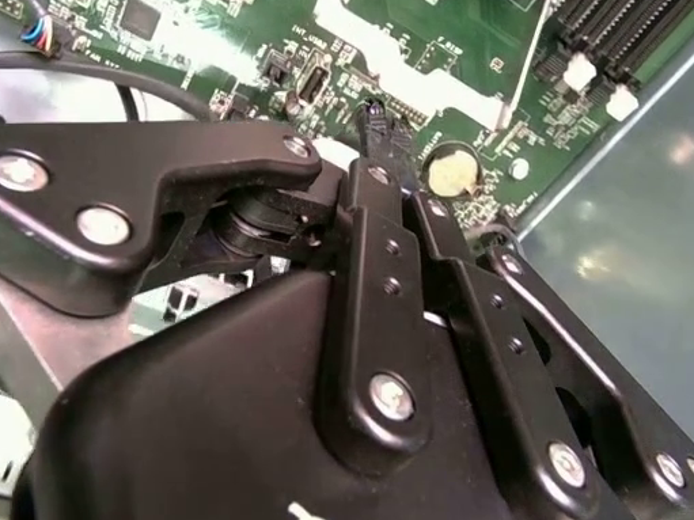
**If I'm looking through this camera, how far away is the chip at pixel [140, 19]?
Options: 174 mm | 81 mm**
174 mm

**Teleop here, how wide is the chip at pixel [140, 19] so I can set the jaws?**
11 mm

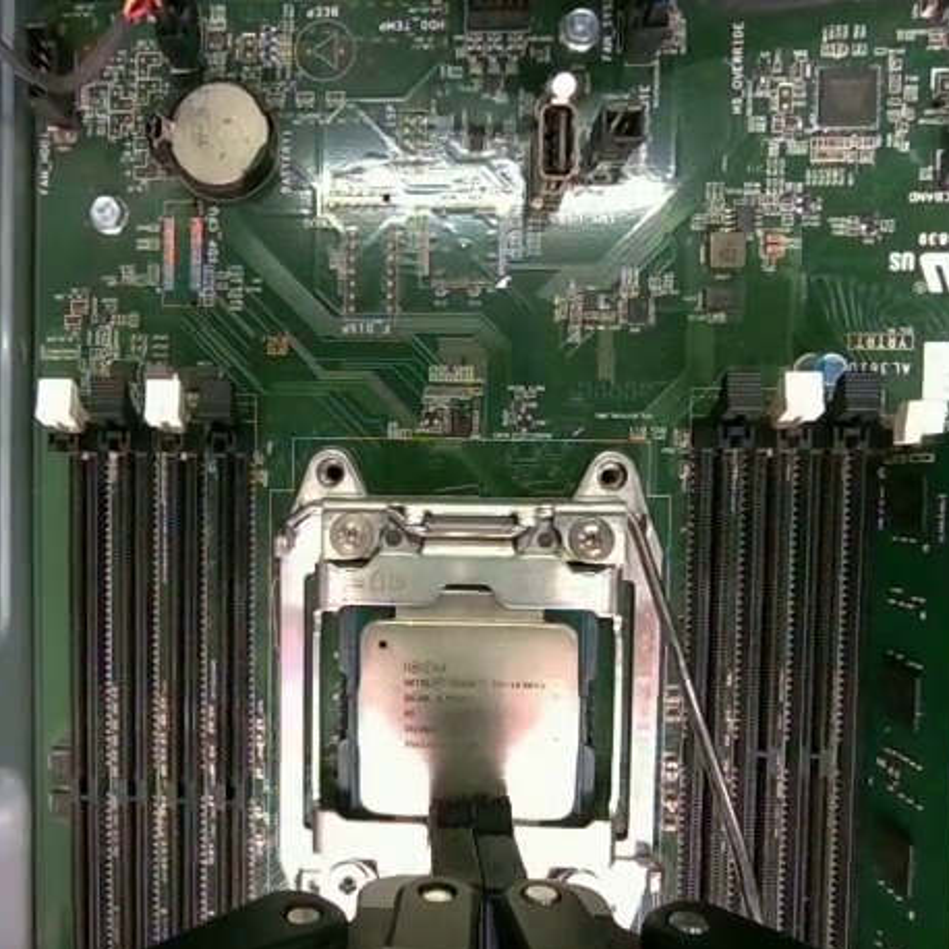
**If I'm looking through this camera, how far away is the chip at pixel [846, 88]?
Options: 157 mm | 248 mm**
157 mm

